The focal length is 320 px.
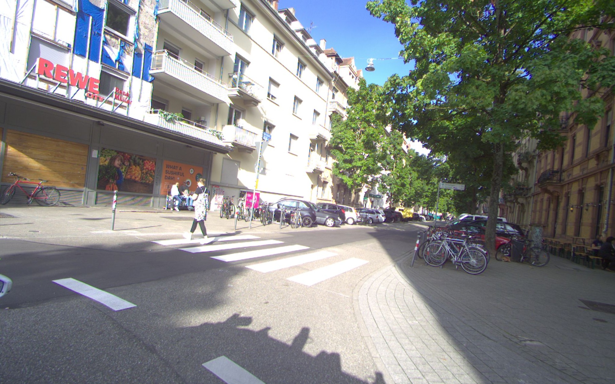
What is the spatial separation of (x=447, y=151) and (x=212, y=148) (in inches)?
509

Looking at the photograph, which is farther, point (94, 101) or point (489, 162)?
point (489, 162)

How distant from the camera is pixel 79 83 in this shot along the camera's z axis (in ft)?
35.1

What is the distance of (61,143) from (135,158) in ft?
10.2

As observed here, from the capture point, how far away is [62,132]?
1208 centimetres

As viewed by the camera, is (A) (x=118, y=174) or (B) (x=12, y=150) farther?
(A) (x=118, y=174)

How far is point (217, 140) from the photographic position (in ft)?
60.0

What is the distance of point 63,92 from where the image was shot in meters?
12.1

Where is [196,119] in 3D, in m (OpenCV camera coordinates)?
(-6.84, -4.78, 19.31)

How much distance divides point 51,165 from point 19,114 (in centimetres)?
190

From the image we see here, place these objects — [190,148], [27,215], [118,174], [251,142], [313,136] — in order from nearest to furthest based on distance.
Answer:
[27,215]
[118,174]
[190,148]
[251,142]
[313,136]

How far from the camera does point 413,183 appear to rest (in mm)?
57792

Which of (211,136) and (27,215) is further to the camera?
(211,136)

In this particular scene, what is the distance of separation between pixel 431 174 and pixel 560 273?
74.1ft

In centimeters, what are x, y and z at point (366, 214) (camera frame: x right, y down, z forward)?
(559, 131, 3068)

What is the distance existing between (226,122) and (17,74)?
34.5 feet

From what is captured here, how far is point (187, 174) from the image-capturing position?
17622 millimetres

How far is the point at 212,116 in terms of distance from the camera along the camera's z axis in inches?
750

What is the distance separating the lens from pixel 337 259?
28.9 feet

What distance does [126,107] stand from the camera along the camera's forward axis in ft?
46.9

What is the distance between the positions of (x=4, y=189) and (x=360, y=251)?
12.3 metres

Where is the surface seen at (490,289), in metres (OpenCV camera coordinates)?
(4.08, 1.91, 7.09)

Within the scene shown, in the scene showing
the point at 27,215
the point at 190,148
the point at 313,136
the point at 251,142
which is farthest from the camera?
the point at 313,136
